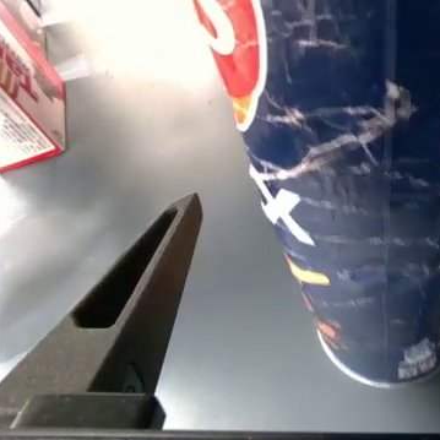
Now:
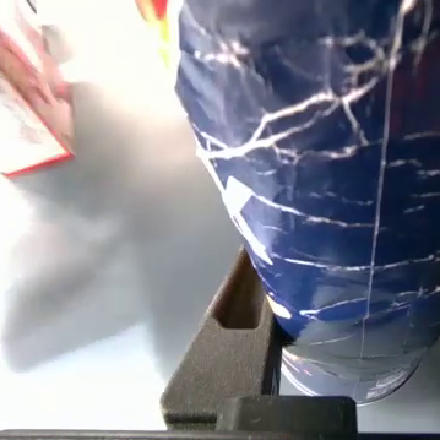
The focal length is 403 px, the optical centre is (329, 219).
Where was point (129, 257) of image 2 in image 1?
[112, 248]
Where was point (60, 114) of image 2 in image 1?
[51, 111]
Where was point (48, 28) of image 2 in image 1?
[50, 29]
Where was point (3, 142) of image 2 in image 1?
out of view
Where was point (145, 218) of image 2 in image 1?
[130, 210]
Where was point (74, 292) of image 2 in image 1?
[58, 283]
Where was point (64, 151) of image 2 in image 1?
[53, 146]
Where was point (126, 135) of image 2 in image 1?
[116, 129]
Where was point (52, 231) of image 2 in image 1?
[40, 224]
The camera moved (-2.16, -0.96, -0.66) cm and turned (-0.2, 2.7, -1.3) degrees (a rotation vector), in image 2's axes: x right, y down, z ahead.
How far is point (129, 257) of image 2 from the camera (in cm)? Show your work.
In image 1: (112, 248)
Lens distortion: small
Without the rotation = (112, 248) rotated by (0.2, -2.7, 1.3) degrees = (86, 242)
Parallax in x = 86 - 129 = -43 px
Pixels from centre = 86 - 329 = -243 px
Depth = (focal length × move right - pixels from centre × move ahead) / parallax = (403 × (-2.16) - (-243) × (-0.66)) / (-43) = (-870.48 - 160.38) / (-43) = -1030.86 / (-43) = 24.0 cm
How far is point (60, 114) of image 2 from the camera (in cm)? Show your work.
In image 1: (51, 111)
Lens distortion: small
Without the rotation = (51, 111) rotated by (0.2, -2.7, 1.3) degrees = (24, 99)
Parallax in x = 24 - 60 = -36 px
Pixels from centre = 24 - 329 = -305 px
Depth = (focal length × move right - pixels from centre × move ahead) / parallax = (403 × (-2.16) - (-305) × (-0.66)) / (-36) = (-870.48 - 201.3) / (-36) = -1071.78 / (-36) = 29.8 cm
